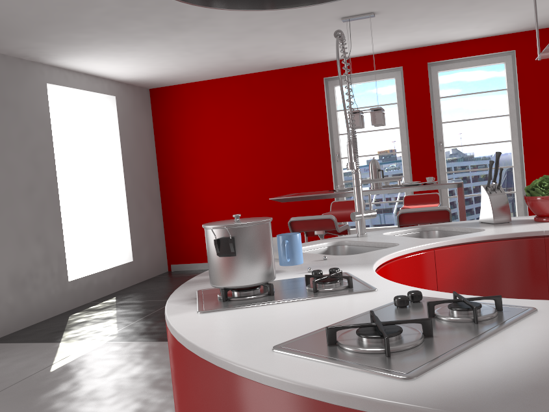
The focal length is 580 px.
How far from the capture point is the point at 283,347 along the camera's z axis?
1.04 meters

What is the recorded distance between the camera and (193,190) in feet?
26.4

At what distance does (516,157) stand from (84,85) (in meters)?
5.18

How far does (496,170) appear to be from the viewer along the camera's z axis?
2.63 meters

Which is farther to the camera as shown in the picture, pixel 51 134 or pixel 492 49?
pixel 492 49

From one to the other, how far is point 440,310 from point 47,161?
5527mm

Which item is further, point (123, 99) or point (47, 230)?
point (123, 99)

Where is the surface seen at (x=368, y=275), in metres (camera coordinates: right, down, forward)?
(0.27, 0.20, 1.67)

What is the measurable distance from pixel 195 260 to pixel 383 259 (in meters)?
6.34

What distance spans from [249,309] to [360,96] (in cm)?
634

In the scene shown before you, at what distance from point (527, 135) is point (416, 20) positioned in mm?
2154

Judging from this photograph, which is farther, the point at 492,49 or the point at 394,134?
the point at 394,134

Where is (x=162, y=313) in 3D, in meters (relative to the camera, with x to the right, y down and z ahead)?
(-1.07, 1.02, 5.51)

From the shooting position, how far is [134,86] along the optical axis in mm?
7748

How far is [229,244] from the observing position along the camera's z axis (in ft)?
4.74

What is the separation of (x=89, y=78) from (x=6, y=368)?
3.72 meters

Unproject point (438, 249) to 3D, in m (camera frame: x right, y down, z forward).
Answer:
(0.64, 0.17, 2.24)

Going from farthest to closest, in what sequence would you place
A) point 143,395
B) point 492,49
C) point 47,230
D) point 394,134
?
1. point 394,134
2. point 492,49
3. point 47,230
4. point 143,395

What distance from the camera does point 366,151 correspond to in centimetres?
743

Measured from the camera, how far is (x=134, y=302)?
20.3 feet

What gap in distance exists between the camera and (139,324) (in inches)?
203

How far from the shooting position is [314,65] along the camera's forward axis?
741 centimetres

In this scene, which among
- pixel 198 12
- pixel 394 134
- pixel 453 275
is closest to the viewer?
pixel 453 275
